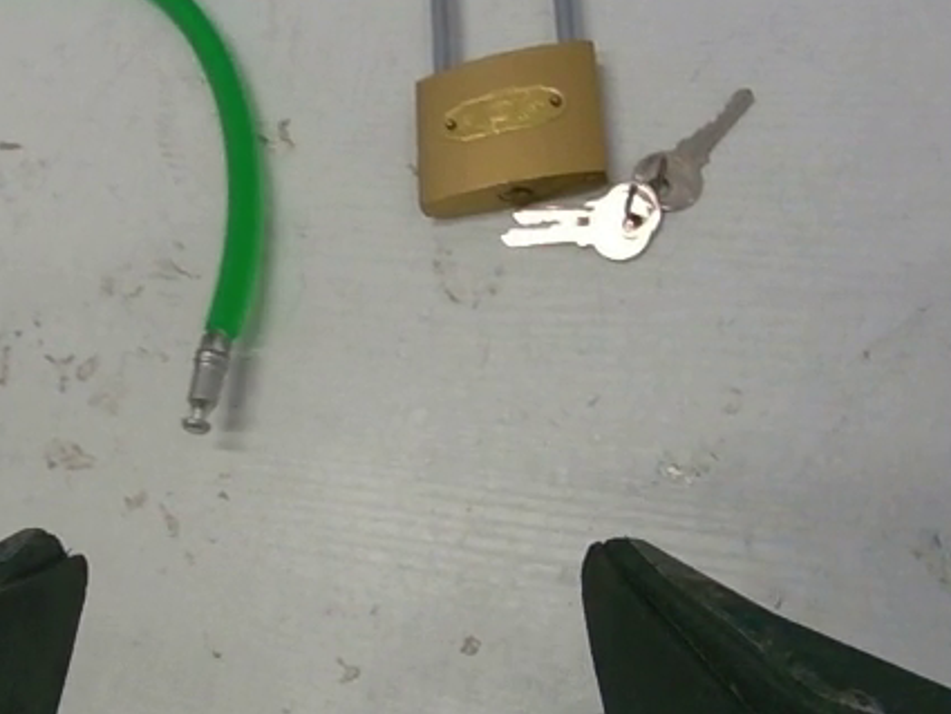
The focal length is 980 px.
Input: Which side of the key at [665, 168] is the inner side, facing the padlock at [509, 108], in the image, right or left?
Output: Left.
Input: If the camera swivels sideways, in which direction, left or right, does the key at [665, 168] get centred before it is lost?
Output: Right.
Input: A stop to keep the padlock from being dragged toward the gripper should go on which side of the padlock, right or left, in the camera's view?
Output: Left.
